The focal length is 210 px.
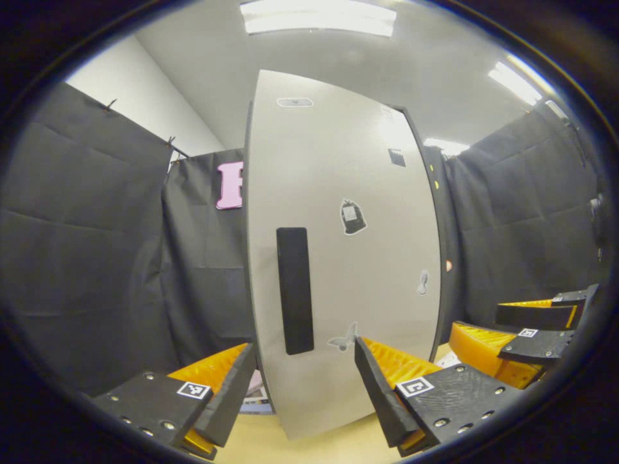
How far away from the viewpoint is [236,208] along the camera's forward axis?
3.360ft

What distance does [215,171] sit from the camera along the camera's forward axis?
1082mm

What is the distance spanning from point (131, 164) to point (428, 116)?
10.159 ft

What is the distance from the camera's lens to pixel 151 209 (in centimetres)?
86.6

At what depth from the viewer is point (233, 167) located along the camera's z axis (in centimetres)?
109.0

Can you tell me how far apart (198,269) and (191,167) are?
717 mm

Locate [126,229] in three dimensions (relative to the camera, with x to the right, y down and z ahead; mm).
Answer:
(-849, -17, 678)

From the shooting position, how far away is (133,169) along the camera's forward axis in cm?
72.7

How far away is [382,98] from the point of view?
5.950 ft

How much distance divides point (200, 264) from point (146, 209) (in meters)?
0.461

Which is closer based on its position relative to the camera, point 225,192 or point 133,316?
point 133,316

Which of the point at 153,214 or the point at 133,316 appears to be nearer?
the point at 133,316

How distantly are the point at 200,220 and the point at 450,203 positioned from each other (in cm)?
144.6

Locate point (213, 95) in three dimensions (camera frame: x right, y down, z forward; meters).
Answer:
(-1.021, -1.728, 1.609)

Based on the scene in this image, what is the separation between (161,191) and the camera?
0.965 meters

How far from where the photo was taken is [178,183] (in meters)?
1.019

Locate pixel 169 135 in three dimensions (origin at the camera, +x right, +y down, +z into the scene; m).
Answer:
(-1.270, -1.030, 1.381)

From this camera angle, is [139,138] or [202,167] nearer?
[139,138]

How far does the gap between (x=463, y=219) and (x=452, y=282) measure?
42.6 centimetres

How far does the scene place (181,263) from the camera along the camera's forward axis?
2.897 ft

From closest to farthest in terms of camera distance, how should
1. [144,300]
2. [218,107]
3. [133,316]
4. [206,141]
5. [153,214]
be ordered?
[133,316] < [144,300] < [153,214] < [218,107] < [206,141]

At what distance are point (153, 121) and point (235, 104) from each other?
1074mm

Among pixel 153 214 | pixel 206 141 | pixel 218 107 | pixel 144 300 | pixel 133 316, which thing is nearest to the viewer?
pixel 133 316
